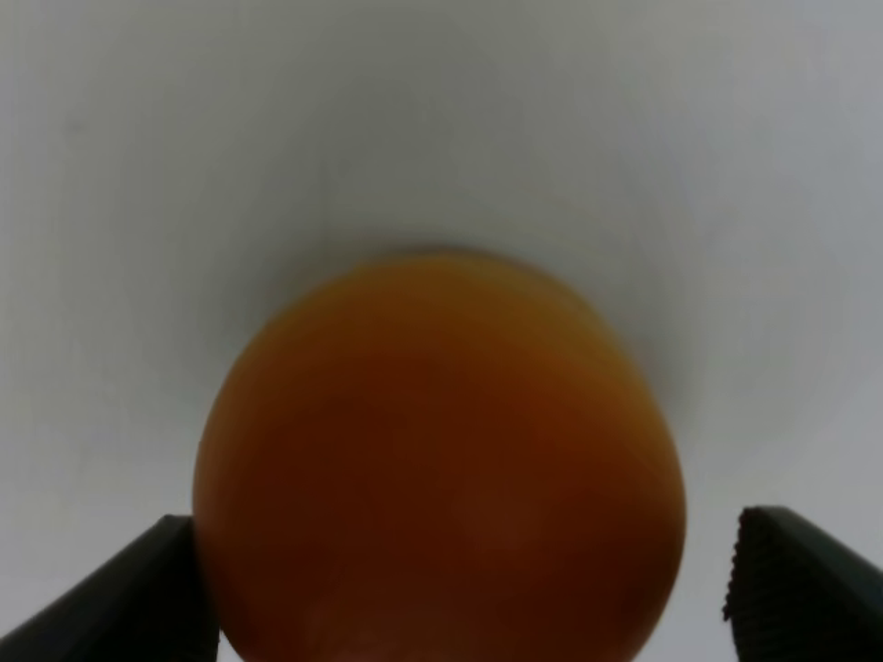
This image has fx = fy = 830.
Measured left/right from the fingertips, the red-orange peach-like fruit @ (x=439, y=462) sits 0.5 centimeters left.
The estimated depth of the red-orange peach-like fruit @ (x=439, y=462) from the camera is 9.5 centimeters.
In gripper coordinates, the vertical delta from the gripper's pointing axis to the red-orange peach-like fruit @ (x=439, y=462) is 2.5 centimeters up.
